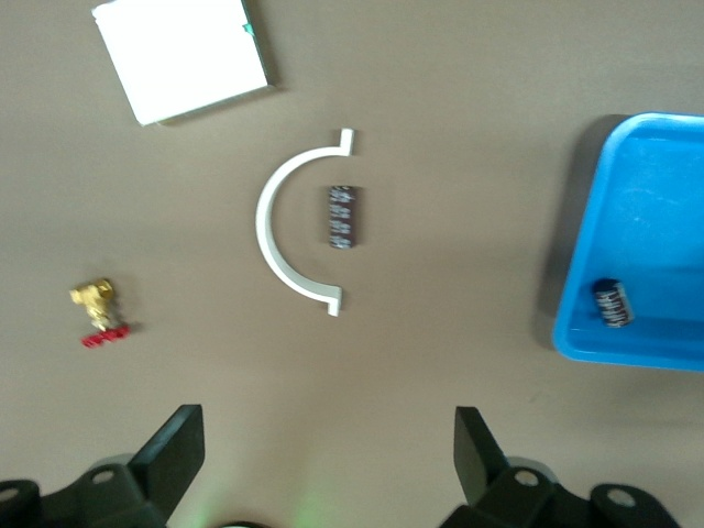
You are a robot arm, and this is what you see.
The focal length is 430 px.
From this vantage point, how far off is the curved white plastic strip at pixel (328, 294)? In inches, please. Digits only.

18.6

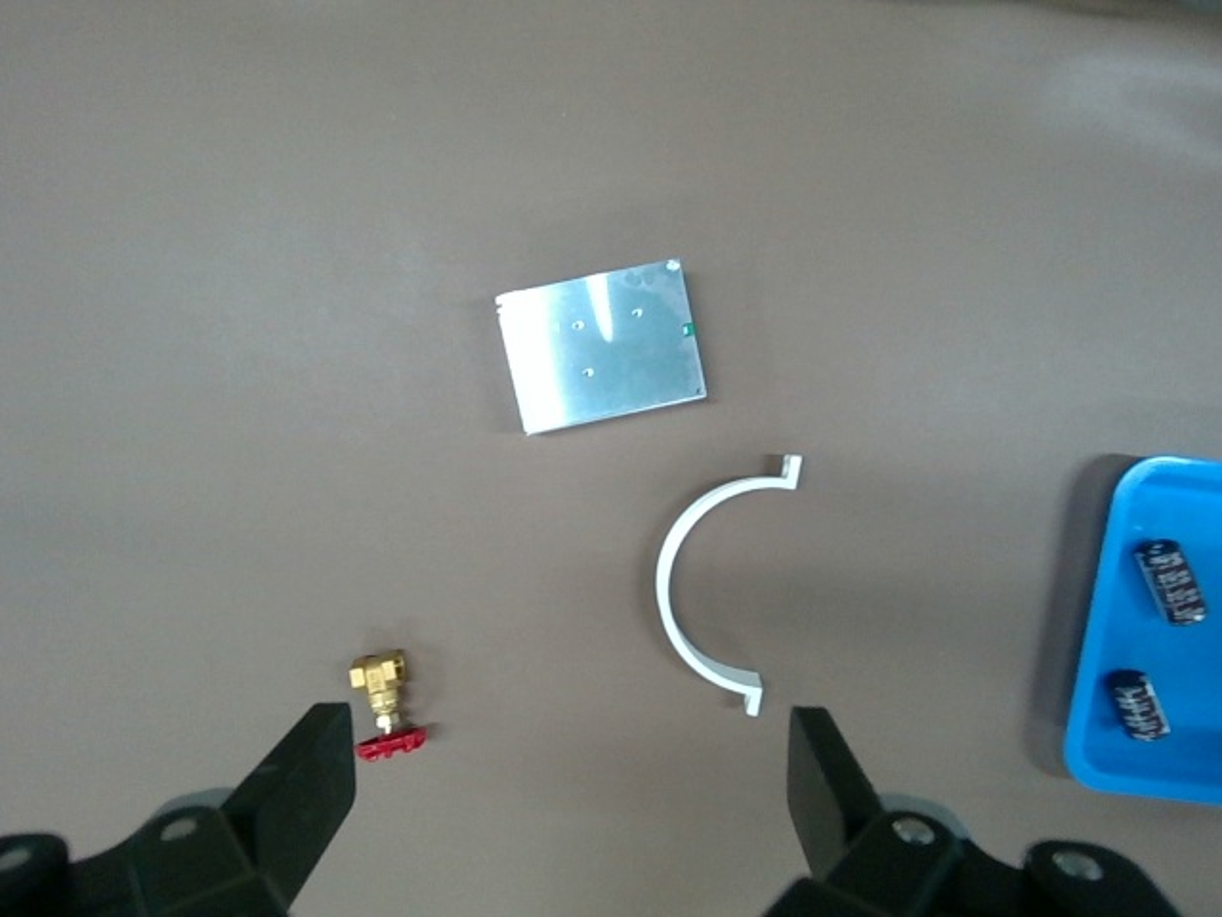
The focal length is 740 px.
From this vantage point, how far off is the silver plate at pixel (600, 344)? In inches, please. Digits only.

20.3

